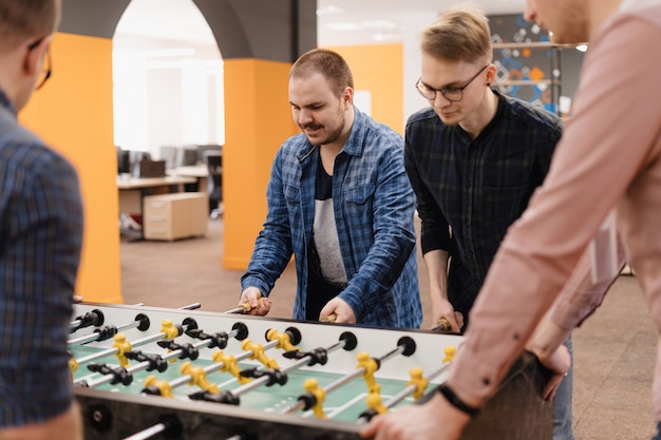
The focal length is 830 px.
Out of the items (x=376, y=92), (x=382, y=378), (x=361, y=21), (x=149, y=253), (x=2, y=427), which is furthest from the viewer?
(x=376, y=92)

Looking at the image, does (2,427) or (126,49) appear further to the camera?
(126,49)

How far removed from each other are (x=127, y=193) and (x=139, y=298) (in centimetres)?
391

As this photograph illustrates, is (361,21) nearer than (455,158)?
No

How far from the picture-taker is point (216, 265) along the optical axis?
353 inches

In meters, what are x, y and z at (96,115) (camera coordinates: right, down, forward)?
(-1.81, -0.81, 6.43)

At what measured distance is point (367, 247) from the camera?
9.24 feet

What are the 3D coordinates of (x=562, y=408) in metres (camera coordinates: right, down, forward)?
(0.69, 0.56, 2.46)

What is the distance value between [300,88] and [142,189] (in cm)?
846

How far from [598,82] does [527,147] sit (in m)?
1.27

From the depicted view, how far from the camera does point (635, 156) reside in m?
1.19

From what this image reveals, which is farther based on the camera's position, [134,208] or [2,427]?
[134,208]

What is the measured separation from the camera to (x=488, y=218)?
249 centimetres

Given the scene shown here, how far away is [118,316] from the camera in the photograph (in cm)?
246

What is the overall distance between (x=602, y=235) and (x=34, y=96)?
16.8 feet

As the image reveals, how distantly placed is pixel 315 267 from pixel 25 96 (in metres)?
1.75

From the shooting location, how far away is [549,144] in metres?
2.43

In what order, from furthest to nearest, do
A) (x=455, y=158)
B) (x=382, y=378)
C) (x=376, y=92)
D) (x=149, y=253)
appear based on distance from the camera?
(x=376, y=92) > (x=149, y=253) > (x=455, y=158) > (x=382, y=378)

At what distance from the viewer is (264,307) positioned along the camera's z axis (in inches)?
103

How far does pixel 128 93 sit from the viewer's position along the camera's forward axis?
59.4 ft

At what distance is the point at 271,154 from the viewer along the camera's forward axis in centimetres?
870

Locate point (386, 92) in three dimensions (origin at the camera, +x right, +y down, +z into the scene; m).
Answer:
(1.30, -2.94, 19.06)

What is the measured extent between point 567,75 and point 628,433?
10.4 m
